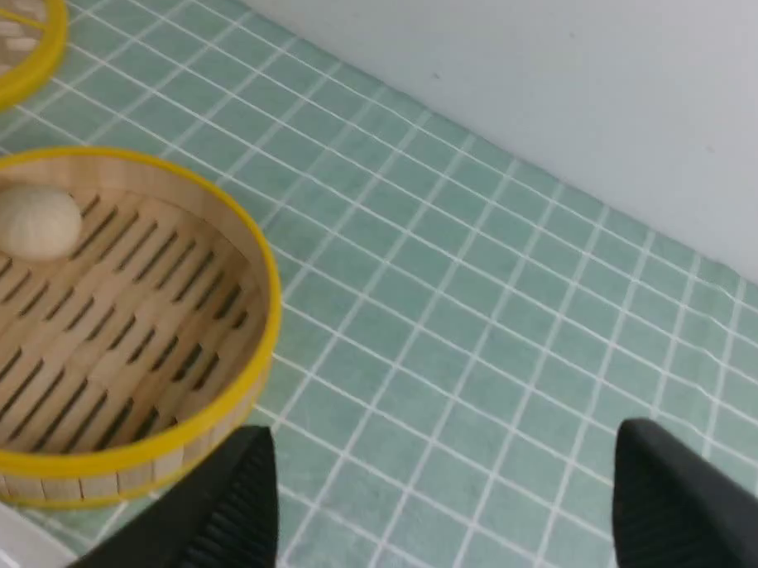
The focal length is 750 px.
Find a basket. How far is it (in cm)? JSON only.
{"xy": [74, 460], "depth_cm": 37.8}
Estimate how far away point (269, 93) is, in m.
0.659
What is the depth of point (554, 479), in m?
0.524
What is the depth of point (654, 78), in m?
0.592
